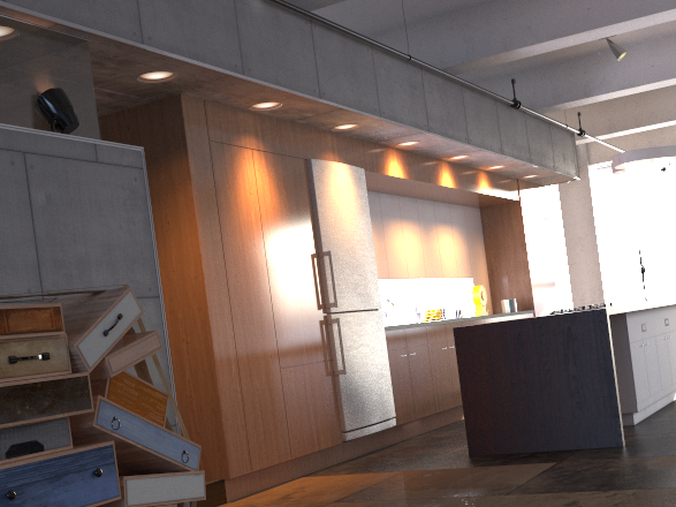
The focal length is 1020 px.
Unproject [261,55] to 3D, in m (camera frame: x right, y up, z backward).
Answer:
(-0.50, 1.29, -6.88)

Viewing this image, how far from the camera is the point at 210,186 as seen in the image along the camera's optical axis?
697 centimetres

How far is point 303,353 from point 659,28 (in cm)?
636

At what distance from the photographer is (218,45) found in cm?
643

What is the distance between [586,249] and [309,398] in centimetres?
1135

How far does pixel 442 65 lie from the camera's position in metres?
10.1

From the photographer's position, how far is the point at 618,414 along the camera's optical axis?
6.94 metres

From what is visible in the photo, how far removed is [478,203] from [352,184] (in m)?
4.27

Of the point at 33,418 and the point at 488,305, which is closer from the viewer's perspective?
the point at 33,418

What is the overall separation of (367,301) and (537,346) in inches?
73.5

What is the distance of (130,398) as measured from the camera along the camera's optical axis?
4139 mm

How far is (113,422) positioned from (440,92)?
21.0 feet

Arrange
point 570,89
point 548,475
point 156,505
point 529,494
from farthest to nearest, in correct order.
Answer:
point 570,89 > point 548,475 > point 529,494 > point 156,505

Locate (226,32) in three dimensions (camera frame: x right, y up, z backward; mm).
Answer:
(-698, 1368, -6533)

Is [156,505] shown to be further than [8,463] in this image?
Yes

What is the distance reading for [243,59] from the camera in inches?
262

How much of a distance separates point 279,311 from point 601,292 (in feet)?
37.8

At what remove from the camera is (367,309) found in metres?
8.64

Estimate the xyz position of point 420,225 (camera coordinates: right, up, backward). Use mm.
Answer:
(928, 310, -11481)

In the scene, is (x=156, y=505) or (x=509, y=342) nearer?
(x=156, y=505)

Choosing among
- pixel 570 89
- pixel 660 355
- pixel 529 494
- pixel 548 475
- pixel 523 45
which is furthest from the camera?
pixel 570 89

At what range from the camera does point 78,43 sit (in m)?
5.45

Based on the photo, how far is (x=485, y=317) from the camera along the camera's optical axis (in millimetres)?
11290
